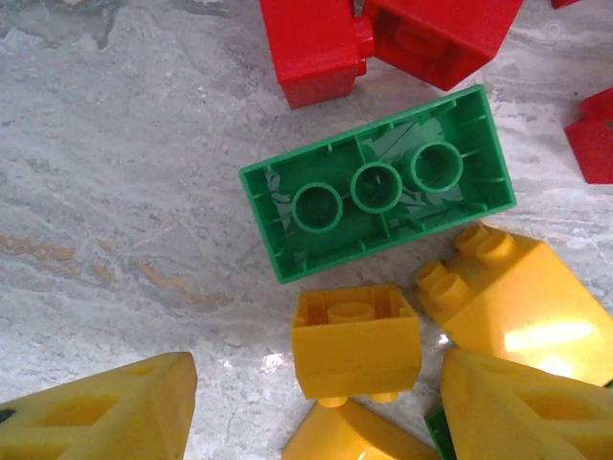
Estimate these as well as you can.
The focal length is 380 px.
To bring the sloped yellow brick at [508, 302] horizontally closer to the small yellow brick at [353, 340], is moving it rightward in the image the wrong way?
Yes
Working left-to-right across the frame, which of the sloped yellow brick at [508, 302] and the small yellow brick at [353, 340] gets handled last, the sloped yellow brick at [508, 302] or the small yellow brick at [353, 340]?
The sloped yellow brick
